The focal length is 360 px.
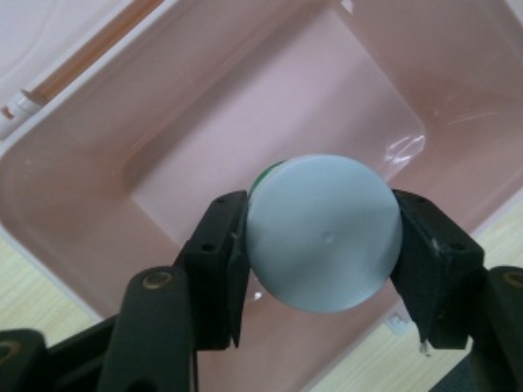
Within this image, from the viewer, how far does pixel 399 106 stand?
0.268 metres

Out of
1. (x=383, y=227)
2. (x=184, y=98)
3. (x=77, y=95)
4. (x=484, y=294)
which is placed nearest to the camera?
(x=484, y=294)

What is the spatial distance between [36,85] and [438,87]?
22.0cm

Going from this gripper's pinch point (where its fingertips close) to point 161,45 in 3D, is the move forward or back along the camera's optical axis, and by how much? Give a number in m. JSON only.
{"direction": "forward", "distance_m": 0.046}

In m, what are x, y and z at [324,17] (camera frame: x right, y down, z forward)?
(0.046, -0.132, 0.258)

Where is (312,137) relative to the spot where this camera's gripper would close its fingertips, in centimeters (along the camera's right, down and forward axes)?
(2.2, -5.2, 15.6)

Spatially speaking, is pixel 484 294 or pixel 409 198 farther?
pixel 409 198

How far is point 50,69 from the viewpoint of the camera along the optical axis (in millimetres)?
140

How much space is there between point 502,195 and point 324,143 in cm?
13.5

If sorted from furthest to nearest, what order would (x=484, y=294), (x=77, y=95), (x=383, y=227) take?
(x=77, y=95)
(x=383, y=227)
(x=484, y=294)

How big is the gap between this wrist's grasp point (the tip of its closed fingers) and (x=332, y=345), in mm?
78

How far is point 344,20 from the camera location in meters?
0.258

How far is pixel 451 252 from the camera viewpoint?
0.069 meters

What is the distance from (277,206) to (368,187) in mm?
24

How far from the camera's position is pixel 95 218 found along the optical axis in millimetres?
206

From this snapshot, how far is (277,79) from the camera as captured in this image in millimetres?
262

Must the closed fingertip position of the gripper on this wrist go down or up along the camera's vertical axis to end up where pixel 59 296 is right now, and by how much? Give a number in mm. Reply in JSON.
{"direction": "down", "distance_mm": 67}

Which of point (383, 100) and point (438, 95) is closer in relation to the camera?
point (438, 95)

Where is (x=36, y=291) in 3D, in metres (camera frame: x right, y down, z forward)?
(-0.165, 0.071, 0.271)

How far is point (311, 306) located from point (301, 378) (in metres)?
0.088

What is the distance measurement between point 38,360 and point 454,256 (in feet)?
0.248

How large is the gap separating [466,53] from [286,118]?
124 mm

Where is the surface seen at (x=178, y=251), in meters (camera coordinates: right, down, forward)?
(-0.061, 0.041, 0.269)

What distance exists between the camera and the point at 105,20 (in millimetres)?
140

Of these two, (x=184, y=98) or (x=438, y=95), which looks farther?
(x=184, y=98)

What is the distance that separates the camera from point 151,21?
0.448 ft

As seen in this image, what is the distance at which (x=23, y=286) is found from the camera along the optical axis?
27.0 cm
